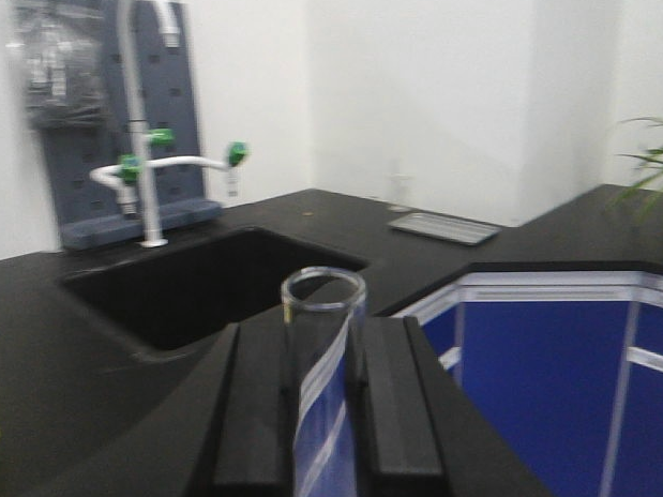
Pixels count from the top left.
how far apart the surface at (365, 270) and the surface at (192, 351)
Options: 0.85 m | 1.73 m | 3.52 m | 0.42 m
0.42 m
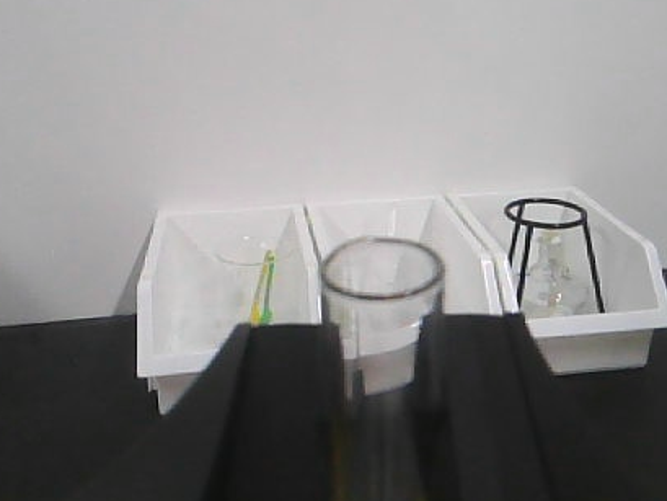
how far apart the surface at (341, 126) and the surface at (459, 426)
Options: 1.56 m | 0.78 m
0.78 m
